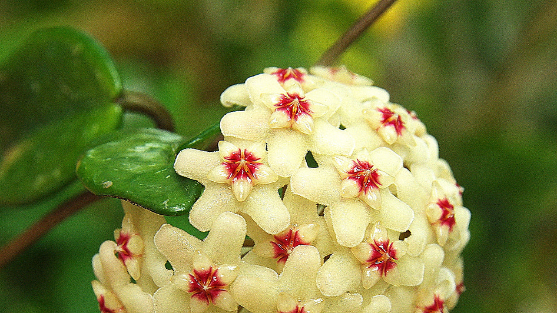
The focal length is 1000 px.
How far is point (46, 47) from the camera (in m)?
0.212
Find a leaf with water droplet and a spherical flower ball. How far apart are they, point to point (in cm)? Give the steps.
Leaf with water droplet: at (145, 170), depth ≈ 17.7 cm
Spherical flower ball: at (294, 261), depth ≈ 17.9 cm
Offset in the image plane ≈ 3.1 cm
Depth offset = 17.9 - 17.7 = 0.2 cm
Total distance = sqrt(offset in the image plane^2 + depth offset^2) = sqrt(3.1^2 + 0.2^2) = 3.1 cm
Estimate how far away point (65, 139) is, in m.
0.207
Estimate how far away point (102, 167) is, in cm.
17.6
